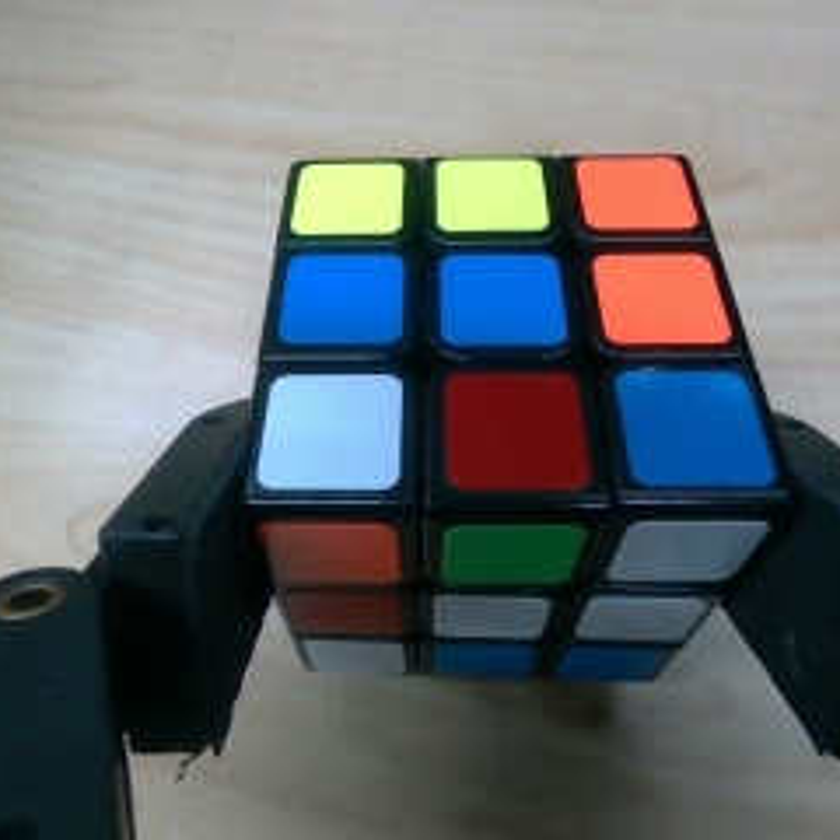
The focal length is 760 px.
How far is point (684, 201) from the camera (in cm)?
8.6
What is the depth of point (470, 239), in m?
0.084
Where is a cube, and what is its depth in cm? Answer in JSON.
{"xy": [512, 411], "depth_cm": 7.3}
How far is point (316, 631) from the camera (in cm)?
9.4
